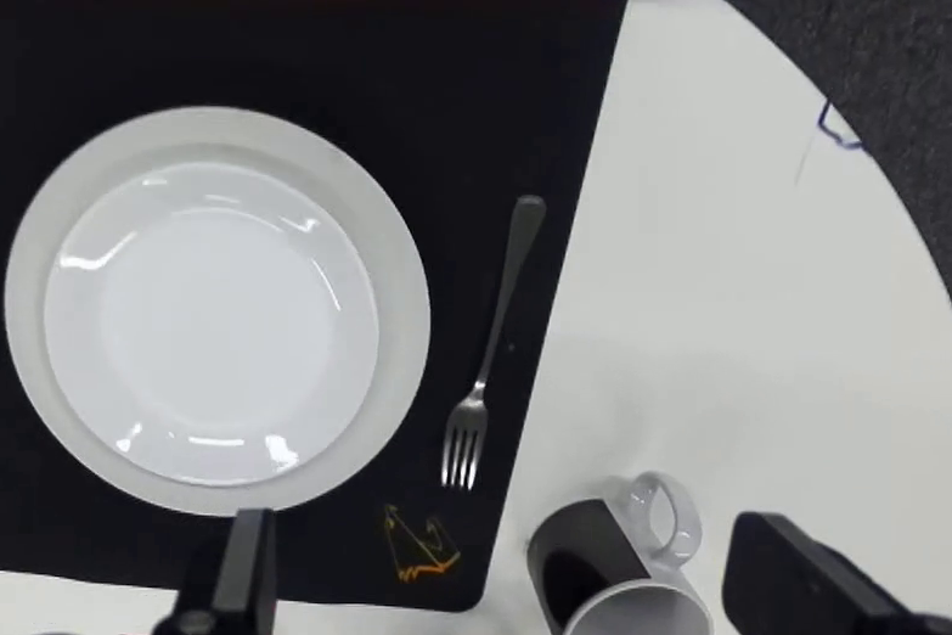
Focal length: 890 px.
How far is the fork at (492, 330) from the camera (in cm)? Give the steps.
True size: about 18.9 cm
Opposite edges: (451, 487), (528, 195)
Apparent size = sqrt((528 - 451)^2 + (487 - 195)^2) = 302 px
Depth = focal length * true size / apparent size = 890 * 18.9 / 302 = 55.7 cm
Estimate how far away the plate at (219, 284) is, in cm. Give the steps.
True size: about 23.6 cm
Opposite edges: (9, 339), (424, 281)
Apparent size = sqrt((424 - 9)^2 + (339 - 281)^2) = 419 px
Depth = focal length * true size / apparent size = 890 * 23.6 / 419 = 50.1 cm
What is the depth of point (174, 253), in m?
0.495
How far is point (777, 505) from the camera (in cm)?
59.8
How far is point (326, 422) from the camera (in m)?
0.530
